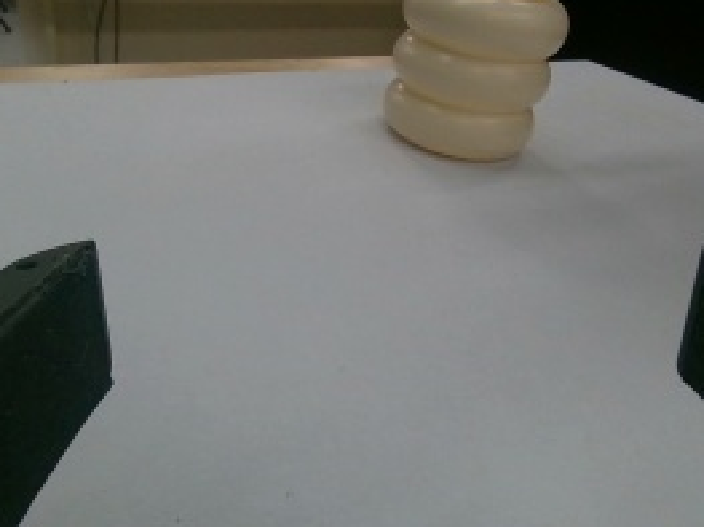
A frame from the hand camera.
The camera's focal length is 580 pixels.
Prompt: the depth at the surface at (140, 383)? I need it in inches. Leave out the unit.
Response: 7.3

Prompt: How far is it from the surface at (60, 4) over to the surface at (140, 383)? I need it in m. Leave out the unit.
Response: 1.524

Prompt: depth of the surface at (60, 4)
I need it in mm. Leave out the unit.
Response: 1386

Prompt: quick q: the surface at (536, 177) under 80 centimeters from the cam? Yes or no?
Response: yes

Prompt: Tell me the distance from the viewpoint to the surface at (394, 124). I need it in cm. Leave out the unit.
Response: 39.0

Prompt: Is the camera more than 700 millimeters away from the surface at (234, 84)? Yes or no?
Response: no

